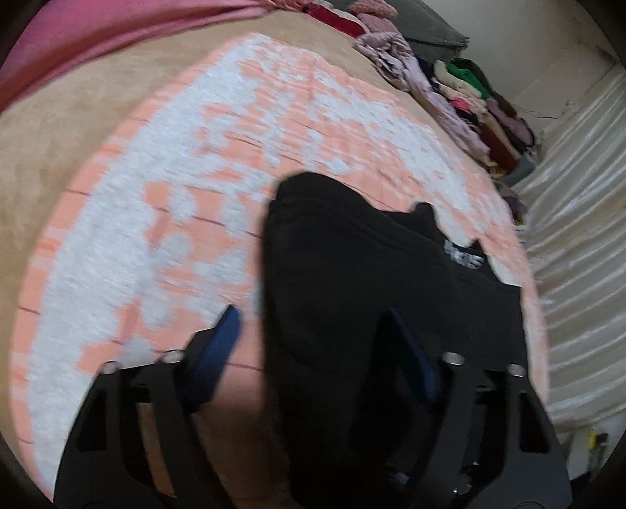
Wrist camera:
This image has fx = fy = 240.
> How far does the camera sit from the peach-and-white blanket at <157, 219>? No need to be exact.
11 cm
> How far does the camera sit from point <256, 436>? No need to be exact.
9 cm
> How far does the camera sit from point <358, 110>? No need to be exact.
31 cm
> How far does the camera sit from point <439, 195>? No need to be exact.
32 cm
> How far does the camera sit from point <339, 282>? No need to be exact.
12 cm
